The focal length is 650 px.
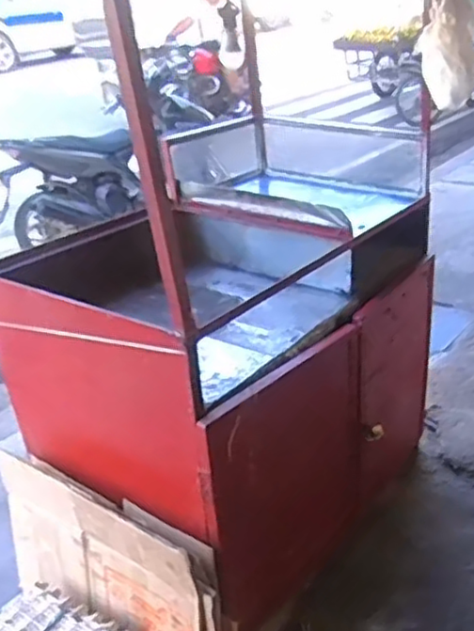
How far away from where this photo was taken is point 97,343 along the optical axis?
4.346 feet

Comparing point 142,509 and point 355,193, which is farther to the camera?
point 355,193

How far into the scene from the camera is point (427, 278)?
176.3cm

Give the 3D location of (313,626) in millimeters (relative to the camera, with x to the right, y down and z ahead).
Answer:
(192, 788, 1568)

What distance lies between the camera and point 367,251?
188.8 cm

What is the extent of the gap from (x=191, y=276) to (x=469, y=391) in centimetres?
124.3

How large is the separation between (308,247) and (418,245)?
408mm

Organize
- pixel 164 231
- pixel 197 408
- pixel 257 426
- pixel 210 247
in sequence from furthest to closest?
pixel 210 247 → pixel 257 426 → pixel 197 408 → pixel 164 231

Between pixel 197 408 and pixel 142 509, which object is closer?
pixel 197 408

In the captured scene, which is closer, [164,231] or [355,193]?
[164,231]

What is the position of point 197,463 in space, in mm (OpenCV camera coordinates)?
(-71, 286, 1254)

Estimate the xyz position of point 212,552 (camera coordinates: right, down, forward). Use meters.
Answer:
(-0.047, 0.478, 1.294)

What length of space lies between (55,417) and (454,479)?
121.3 cm

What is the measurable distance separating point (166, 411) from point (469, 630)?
3.126 ft

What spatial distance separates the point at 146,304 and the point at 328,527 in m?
0.725

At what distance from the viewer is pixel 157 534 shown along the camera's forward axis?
131.4 cm

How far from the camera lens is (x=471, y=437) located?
6.665 feet

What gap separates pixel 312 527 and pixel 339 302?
1.911 feet

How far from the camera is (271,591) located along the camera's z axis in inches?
61.03

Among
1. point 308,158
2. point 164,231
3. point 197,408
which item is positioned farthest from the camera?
point 308,158

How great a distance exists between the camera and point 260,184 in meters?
2.080

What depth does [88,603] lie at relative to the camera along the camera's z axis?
1.525 meters

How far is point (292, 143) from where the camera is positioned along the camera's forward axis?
6.674 feet
